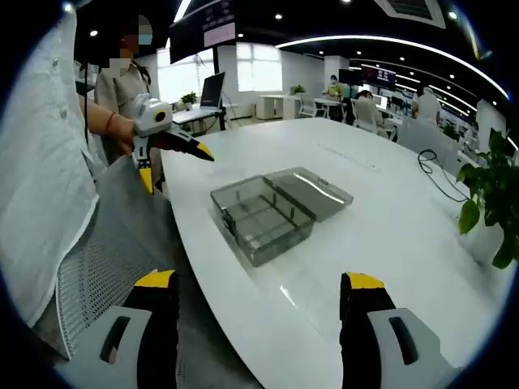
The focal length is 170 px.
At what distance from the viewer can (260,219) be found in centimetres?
31.8

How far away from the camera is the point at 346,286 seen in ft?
0.302

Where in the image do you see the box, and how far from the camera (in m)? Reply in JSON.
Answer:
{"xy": [268, 212], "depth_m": 0.332}

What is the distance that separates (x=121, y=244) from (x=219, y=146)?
0.586 m

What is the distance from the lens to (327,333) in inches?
5.81

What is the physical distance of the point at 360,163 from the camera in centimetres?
51.4

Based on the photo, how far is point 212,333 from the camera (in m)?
0.160

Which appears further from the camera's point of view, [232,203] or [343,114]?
[343,114]

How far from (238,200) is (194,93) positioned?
3.554 metres

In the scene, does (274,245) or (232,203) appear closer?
(274,245)

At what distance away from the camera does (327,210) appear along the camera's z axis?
0.291 metres

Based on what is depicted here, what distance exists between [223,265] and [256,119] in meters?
5.224

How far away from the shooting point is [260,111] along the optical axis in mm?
4734

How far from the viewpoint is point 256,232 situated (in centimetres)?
29.1

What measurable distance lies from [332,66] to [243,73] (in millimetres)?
2948

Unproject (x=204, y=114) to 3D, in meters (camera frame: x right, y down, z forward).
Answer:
(-0.319, -0.490, 0.869)

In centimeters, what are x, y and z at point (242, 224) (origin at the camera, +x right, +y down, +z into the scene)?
(-3.3, 4.6, 30.9)

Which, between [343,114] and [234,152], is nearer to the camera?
[234,152]
